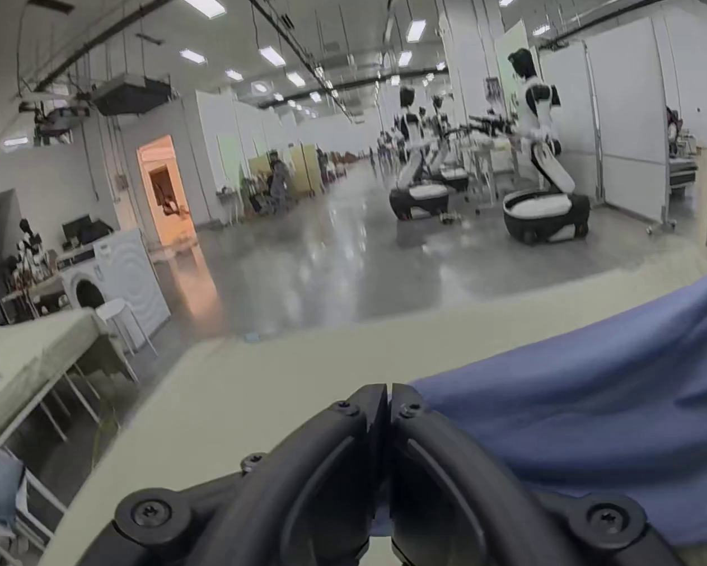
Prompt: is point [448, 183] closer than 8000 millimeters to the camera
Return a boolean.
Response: True

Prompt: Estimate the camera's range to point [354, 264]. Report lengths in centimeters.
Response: Close to 288.9 centimeters.

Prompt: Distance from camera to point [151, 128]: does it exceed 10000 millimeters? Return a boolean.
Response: False

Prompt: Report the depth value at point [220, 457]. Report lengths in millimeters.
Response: Around 575 millimeters.

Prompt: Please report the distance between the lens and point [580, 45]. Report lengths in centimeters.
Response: 200.6 centimeters from the camera.

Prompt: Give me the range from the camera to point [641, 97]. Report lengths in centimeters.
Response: Looks like 154.9 centimeters.

